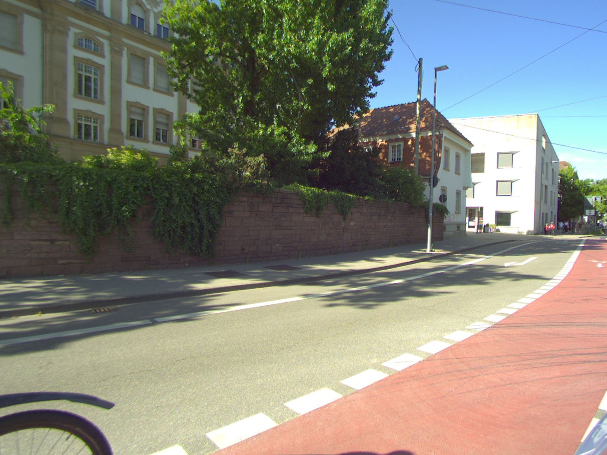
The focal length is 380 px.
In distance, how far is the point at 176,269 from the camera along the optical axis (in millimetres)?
10253

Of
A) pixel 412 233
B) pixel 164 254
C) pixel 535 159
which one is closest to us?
pixel 164 254

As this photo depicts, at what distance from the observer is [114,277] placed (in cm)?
906

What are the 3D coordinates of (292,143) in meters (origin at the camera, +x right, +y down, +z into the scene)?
(-0.48, -3.55, 16.59)

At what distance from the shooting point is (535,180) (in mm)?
42371

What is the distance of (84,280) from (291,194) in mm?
6964

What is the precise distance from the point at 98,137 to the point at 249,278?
2541 centimetres

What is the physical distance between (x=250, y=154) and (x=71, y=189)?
686 cm

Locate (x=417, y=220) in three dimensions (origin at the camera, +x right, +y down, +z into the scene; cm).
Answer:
(689, -39, 2240)

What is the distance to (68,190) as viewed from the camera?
9071 mm

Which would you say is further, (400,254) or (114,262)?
(400,254)

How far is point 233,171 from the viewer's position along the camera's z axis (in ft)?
38.7

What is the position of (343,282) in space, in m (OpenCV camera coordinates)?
(1.06, 1.38, 9.85)

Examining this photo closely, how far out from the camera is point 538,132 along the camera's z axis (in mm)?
42158

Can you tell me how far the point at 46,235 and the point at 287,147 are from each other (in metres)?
9.64

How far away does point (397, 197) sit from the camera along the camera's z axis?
2119 centimetres

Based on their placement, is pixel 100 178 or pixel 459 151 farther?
pixel 459 151

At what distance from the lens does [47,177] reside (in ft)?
29.2

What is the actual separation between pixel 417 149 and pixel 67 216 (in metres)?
21.3

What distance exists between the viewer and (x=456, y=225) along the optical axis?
3098 cm

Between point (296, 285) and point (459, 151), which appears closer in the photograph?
point (296, 285)

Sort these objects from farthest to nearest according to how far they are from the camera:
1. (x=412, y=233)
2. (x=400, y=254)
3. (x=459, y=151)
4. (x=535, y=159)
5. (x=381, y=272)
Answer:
(x=535, y=159) → (x=459, y=151) → (x=412, y=233) → (x=400, y=254) → (x=381, y=272)

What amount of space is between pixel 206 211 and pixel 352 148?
11.9 meters
